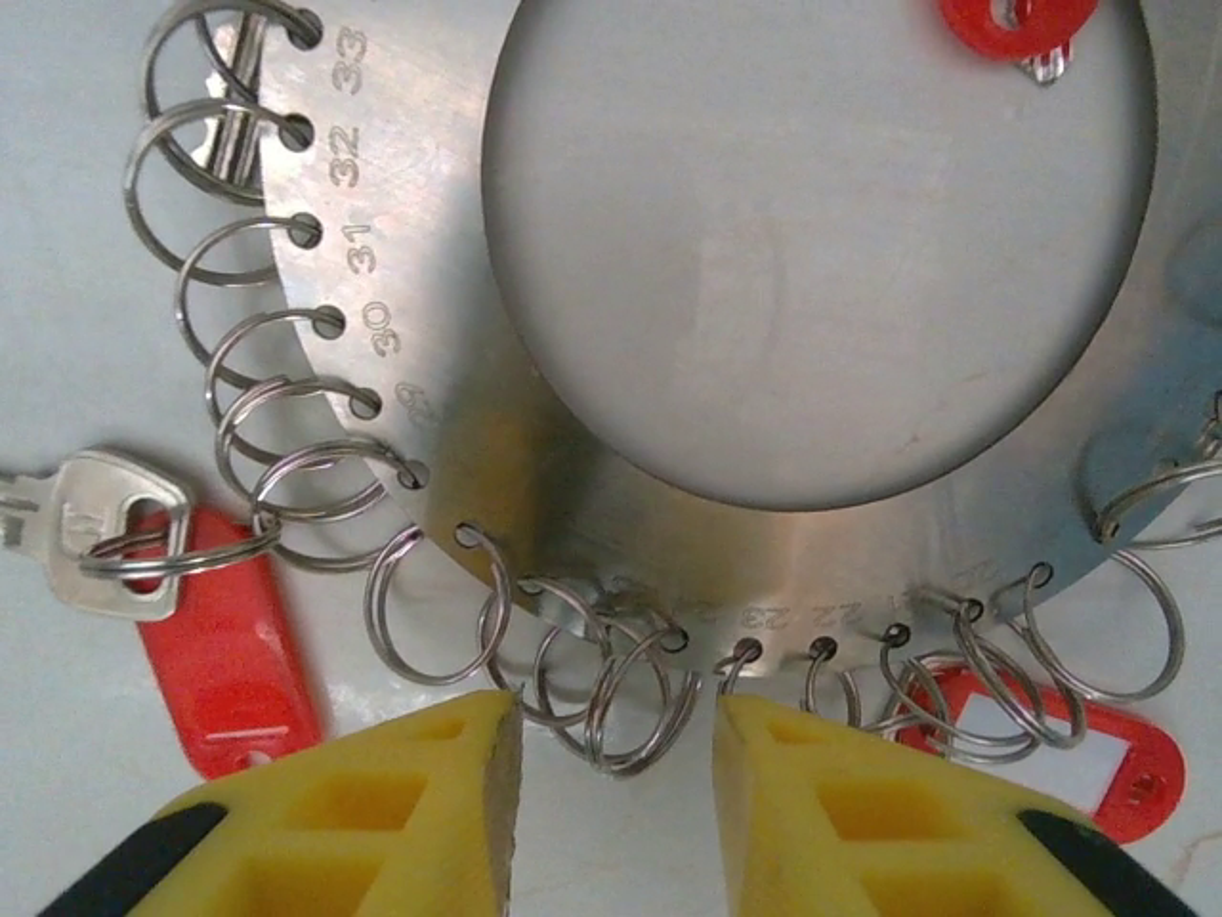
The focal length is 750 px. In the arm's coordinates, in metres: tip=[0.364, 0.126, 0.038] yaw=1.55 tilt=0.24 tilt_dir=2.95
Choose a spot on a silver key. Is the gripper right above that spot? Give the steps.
Silver key: pixel (94, 526)
Going straight down, the gripper lands at: (611, 648)
Gap right in the image: about -0.075 m
Gap up in the image: about 0.019 m
Image right, in the arm's axes = (cos(yaw), sin(yaw)) = (cos(1.55), sin(1.55)) = (0.021, 1.000)
Image up, in the arm's axes = (-sin(yaw), cos(yaw)) = (-1.000, 0.021)
Move = gap right * image right + gap up * image up = -0.075 * (0.021, 1.000) + 0.019 * (-1.000, 0.021) = (-0.021, -0.075) m
Goal = tip + move = (0.364, 0.126) + (-0.021, -0.075) = (0.343, 0.051) m
Length of the move = sqrt((-0.021)^2 + (-0.075)^2) = 0.078 m
Lined up (within 0.02 m)? 0.078 >= 0.02, so no
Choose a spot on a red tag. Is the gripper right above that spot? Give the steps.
Red tag: pixel (1024, 29)
Going straight down, the gripper lands at: (611, 648)
Gap right in the image: about 0.051 m
Gap up in the image: about 0.086 m
Image right, in the arm's axes = (cos(yaw), sin(yaw)) = (cos(1.55), sin(1.55)) = (0.021, 1.000)
Image up, in the arm's axes = (-sin(yaw), cos(yaw)) = (-1.000, 0.021)
Move = gap right * image right + gap up * image up = 0.051 * (0.021, 1.000) + 0.086 * (-1.000, 0.021) = (-0.085, 0.053) m
Goal = tip + move = (0.364, 0.126) + (-0.085, 0.053) = (0.279, 0.179) m
Length of the move = sqrt((-0.085)^2 + 0.053^2) = 0.100 m
Lined up (within 0.02 m)? 0.100 >= 0.02, so no
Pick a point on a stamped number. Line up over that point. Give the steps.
Stamped number: pixel (424, 405)
Going straight down, the gripper lands at: (611, 648)
Gap right in the image: about -0.027 m
Gap up in the image: about 0.037 m
Image right, in the arm's axes = (cos(yaw), sin(yaw)) = (cos(1.55), sin(1.55)) = (0.021, 1.000)
Image up, in the arm's axes = (-sin(yaw), cos(yaw)) = (-1.000, 0.021)
Move = gap right * image right + gap up * image up = -0.027 * (0.021, 1.000) + 0.037 * (-1.000, 0.021) = (-0.038, -0.026) m
Goal = tip + move = (0.364, 0.126) + (-0.038, -0.026) = (0.326, 0.100) m
Length of the move = sqrt((-0.038)^2 + (-0.026)^2) = 0.046 m
Already lined up (within 0.02 m)? 0.046 >= 0.02, so no
